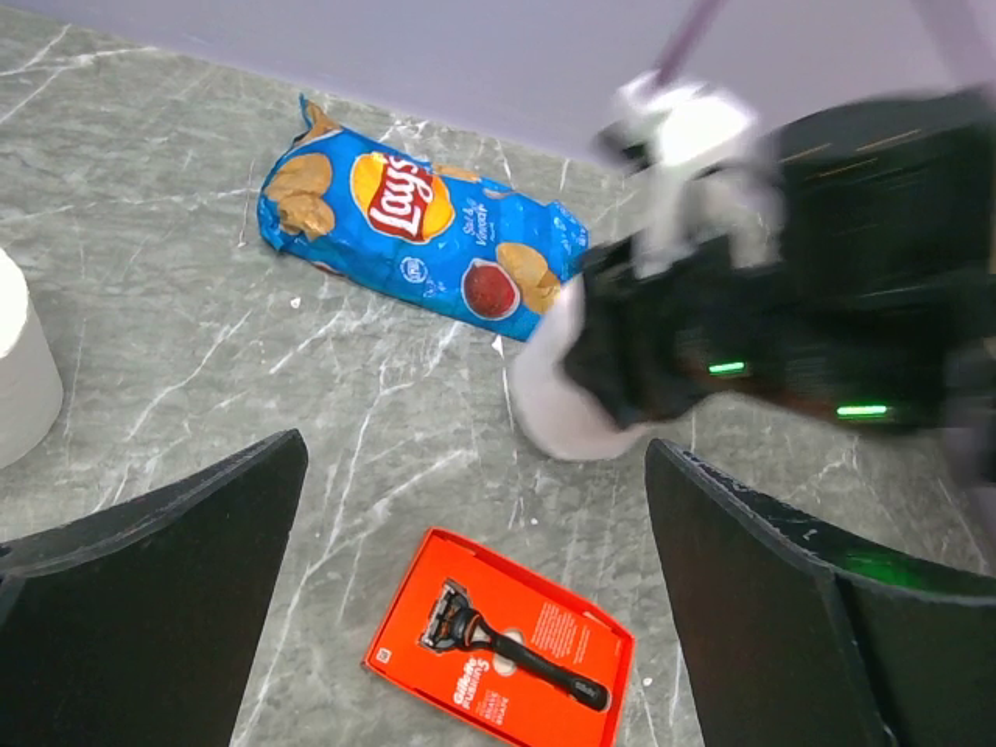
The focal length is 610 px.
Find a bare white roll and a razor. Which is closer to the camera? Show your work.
Bare white roll: at (28, 374), depth ≈ 32.5 cm
Razor: at (458, 629), depth ≈ 39.7 cm
Depths: 32.5 < 39.7
Closer: bare white roll
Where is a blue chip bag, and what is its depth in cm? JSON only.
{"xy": [438, 237], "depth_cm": 53.4}
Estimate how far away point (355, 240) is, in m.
0.49
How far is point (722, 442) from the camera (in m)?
0.60
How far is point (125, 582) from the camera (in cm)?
7.9
